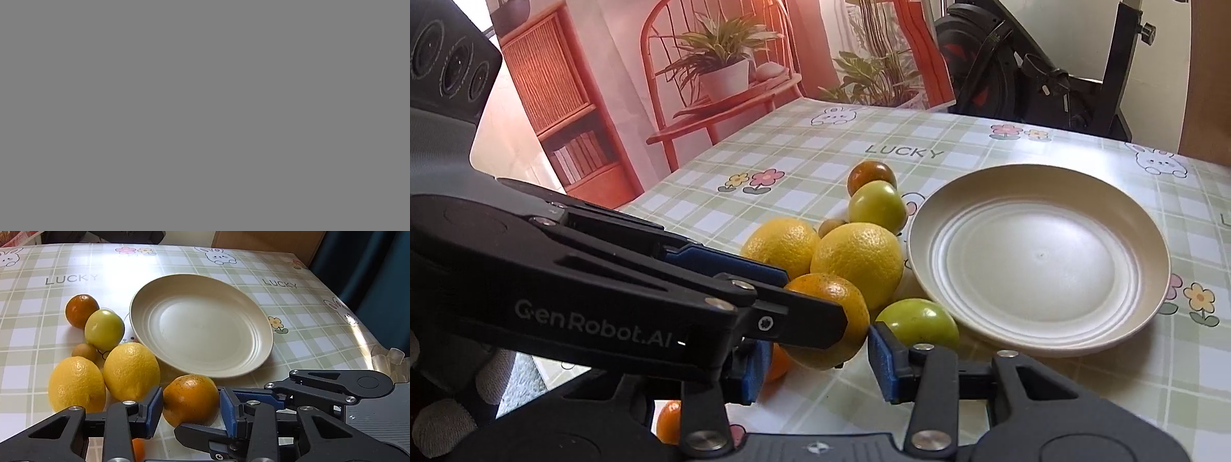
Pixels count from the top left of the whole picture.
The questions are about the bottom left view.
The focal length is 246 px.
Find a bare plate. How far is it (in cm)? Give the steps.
Position in the image: (202, 329)
Endpoints: (130, 313), (273, 338)
Size in the image = √((273 - 130)² + (338 - 313)²) = 145 px
True size ≈ 18.8 cm
Depth = focal length · true size / size in the image = 246 · 18.8 / 145 = 31.9 cm
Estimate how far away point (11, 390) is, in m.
0.204
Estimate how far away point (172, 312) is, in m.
0.337
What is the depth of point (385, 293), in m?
0.435
